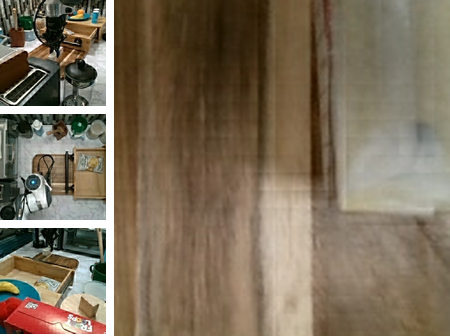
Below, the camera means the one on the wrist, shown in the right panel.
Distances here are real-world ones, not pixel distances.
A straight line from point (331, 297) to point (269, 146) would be 5.8 centimetres long.
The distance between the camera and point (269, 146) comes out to 24.8 centimetres.
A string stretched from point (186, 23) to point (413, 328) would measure 13.7 centimetres.
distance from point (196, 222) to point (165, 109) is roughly 4.3 centimetres
